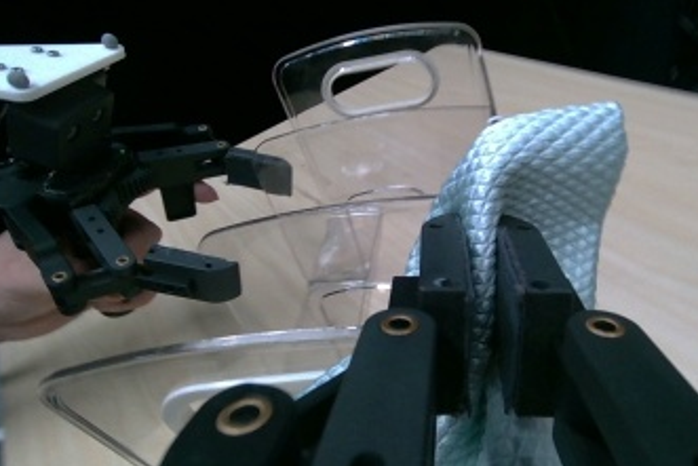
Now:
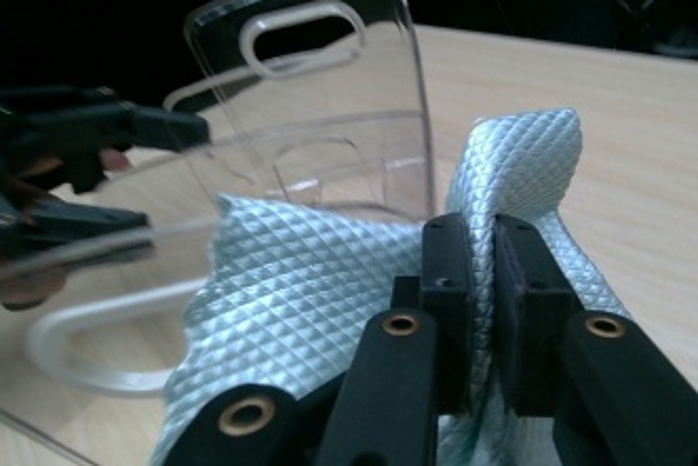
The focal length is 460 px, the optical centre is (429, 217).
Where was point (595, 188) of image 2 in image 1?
[661, 243]
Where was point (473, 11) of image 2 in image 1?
[529, 24]
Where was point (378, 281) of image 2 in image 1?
hidden
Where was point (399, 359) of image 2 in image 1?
on the gripper
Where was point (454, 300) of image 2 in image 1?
on the gripper
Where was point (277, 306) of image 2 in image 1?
hidden
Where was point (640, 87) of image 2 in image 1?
out of view
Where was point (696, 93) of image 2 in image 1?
out of view
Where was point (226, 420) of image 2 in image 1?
on the gripper
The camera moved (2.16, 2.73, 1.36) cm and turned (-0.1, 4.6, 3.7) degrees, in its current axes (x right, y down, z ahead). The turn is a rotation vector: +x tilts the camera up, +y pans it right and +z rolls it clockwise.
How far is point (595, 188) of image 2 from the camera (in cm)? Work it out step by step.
Same point in image 1: (661, 243)
Lens distortion: small
With the camera's turn undone = (661, 243) rotated by (0.1, -4.6, -3.7) degrees = (617, 228)
Disparity in y = 228 − 188 = 40 px
Pixels from centre = 228 − 217 = 11 px
Depth = (focal length × move down − pixels from centre × move ahead) ÷ disparity = (460 × 2.73 − 11 × 1.36) ÷ 40 = (1255.8 − 14.96) ÷ 40 = 1240.84 ÷ 40 = 31.0 cm
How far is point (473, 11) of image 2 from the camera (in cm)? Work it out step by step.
Same point in image 1: (529, 24)
Lens distortion: small
With the camera's turn undone = (529, 24) rotated by (0.1, -4.6, -3.7) degrees = (479, 21)
Disparity in y = 21 − 11 = 10 px
Pixels from centre = 21 − 217 = -196 px
Depth = (focal length × move down − pixels from centre × move ahead) ÷ disparity = (460 × 2.73 − (-196) × 1.36) ÷ 10 = (1255.8 − (-266.56)) ÷ 10 = 1522.36 ÷ 10 = 152.2 cm
